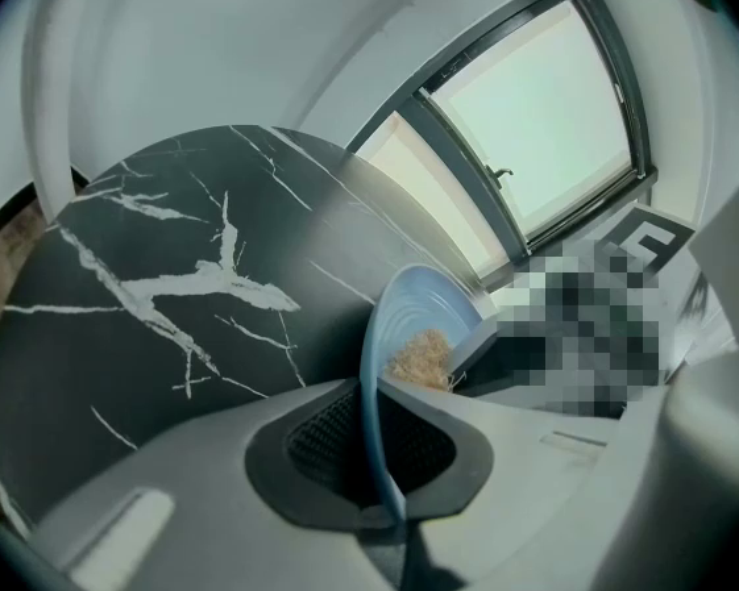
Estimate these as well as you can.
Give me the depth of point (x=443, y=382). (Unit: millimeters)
113 mm.
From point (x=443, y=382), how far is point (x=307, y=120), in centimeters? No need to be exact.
44 cm.
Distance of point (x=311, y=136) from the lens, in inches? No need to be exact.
10 in.
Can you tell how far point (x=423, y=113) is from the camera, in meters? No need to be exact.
0.46 m.
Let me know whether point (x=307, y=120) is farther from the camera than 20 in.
Nope.
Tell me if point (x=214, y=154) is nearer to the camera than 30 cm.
Yep.
